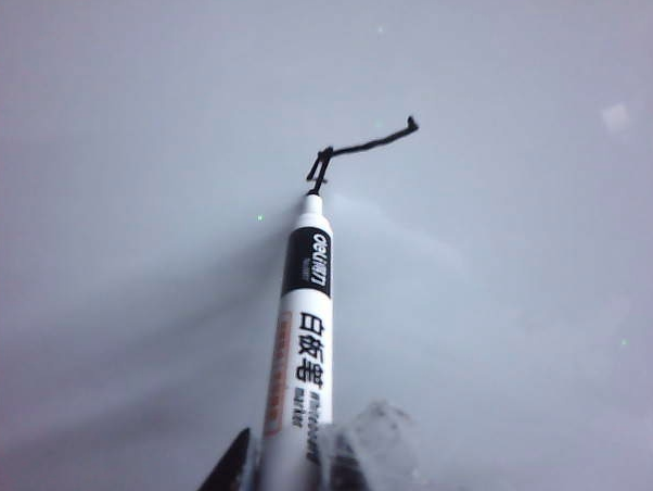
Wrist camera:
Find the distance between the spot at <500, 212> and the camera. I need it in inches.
About 6.4 inches
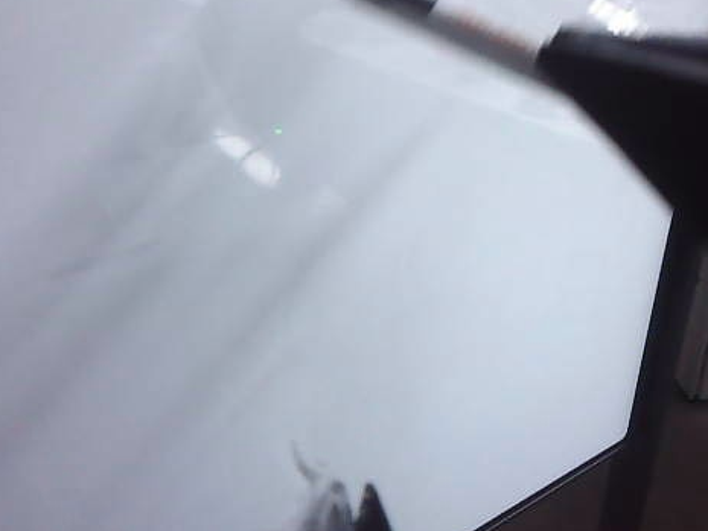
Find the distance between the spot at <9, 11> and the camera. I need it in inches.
About 10.6 inches
